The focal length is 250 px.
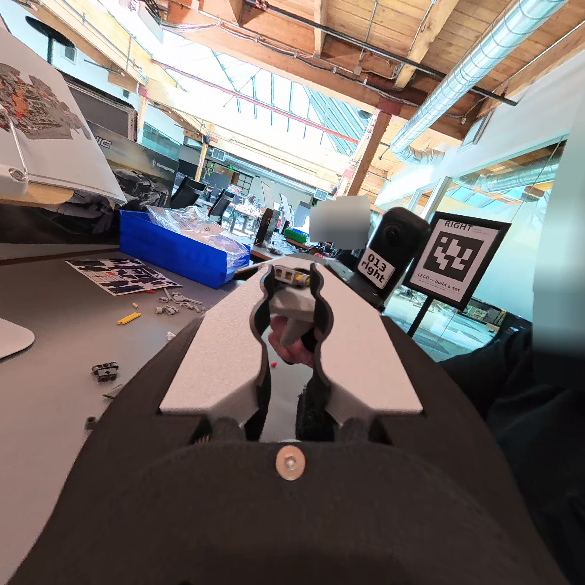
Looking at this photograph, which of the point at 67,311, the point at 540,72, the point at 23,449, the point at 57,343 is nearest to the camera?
the point at 23,449

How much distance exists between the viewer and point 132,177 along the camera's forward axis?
24.20 inches

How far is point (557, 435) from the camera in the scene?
26.3cm

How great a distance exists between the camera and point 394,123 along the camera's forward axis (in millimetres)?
4101

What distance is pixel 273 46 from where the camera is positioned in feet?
11.403

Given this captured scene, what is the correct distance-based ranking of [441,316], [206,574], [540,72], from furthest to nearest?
[441,316] > [540,72] > [206,574]

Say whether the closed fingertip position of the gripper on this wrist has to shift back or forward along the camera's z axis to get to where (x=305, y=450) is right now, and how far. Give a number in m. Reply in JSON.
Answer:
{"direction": "back", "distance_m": 0.101}

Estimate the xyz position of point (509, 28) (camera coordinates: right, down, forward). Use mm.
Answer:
(1468, -1786, 1660)

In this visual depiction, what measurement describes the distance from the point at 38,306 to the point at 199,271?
30.6 centimetres

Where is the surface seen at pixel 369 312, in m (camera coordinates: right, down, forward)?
(0.030, 0.008, 0.096)

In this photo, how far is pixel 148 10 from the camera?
3231mm

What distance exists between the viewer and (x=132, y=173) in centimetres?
61.1

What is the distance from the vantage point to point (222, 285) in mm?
663

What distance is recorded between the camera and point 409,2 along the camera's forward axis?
8.578 feet

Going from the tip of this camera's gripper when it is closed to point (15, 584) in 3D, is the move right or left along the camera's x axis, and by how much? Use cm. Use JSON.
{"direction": "left", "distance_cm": 4.4}

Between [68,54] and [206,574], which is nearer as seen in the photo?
[206,574]

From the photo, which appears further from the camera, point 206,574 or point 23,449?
point 23,449

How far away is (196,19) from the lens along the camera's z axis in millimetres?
3569

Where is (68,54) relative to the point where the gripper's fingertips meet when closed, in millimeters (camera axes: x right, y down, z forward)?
(-4192, -4444, 4439)

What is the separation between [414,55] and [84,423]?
4264 mm

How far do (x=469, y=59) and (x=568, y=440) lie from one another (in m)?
3.016

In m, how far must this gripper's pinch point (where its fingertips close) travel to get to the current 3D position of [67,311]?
0.373

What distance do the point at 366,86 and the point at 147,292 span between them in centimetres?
438.3

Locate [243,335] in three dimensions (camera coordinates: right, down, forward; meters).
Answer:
(-0.017, 0.015, 0.085)

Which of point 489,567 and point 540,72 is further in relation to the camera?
point 540,72

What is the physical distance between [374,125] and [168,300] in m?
4.352
